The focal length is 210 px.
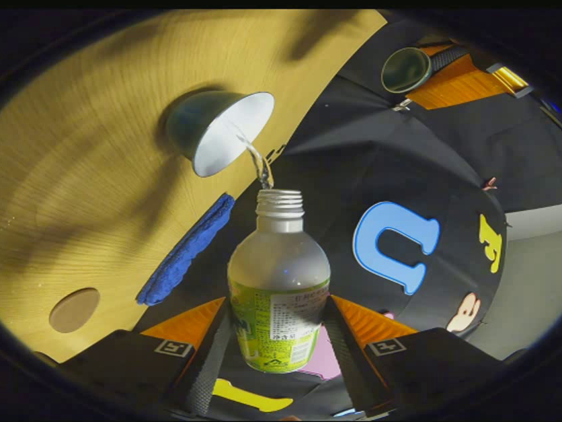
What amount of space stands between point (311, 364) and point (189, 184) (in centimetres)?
55.9

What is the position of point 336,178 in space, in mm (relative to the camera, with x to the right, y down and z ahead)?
(182, -123, 648)

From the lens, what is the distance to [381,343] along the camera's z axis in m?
0.063

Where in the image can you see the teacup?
[219,131]

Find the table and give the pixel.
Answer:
(67, 175)

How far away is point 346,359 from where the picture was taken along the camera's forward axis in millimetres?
69

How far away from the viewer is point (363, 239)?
552 millimetres

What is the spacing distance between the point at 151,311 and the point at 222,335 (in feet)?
1.609

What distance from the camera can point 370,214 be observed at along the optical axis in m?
0.578

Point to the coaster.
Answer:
(73, 309)

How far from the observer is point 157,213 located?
21.2 cm

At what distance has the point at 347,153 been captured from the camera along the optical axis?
0.616 meters

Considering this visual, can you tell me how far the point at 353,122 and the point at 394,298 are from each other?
648 millimetres

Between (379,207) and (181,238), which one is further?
(379,207)

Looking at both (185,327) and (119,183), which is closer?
(185,327)

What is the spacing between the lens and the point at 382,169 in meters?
0.582

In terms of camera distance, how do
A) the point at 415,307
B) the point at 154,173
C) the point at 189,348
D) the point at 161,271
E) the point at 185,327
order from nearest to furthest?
the point at 189,348, the point at 185,327, the point at 154,173, the point at 161,271, the point at 415,307

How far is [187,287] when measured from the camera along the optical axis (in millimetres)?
460

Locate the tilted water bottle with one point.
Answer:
[278, 279]

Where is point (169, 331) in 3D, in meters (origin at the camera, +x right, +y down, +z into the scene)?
(-0.060, 0.071, 0.076)

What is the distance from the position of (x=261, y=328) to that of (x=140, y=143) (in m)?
0.170
